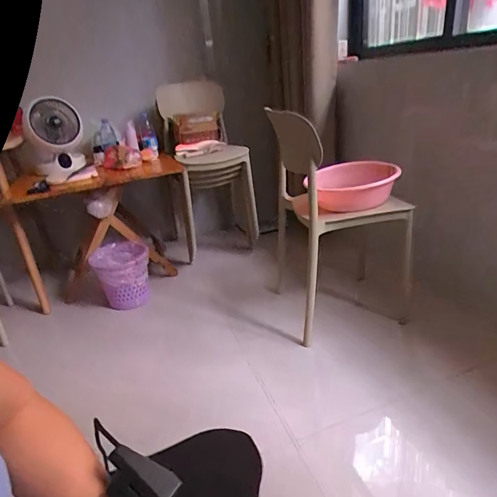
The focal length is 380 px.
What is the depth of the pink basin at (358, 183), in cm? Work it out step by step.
Edge pixels: (316, 182), (401, 175)
Physical size ≈ 27.8 cm
Apparent size = √((401 - 316)² + (182 - 175)²) = 85 px
Depth = focal length × physical size / apparent size = 380 × 27.8 / 85 = 124.3 cm
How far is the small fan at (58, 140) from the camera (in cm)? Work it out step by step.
Edge pixels: (54, 95), (54, 184)
Physical size ≈ 35.2 cm
Apparent size = 184 - 95 = 89 px
Depth = focal length × physical size / apparent size = 380 × 35.2 / 89 = 150.3 cm
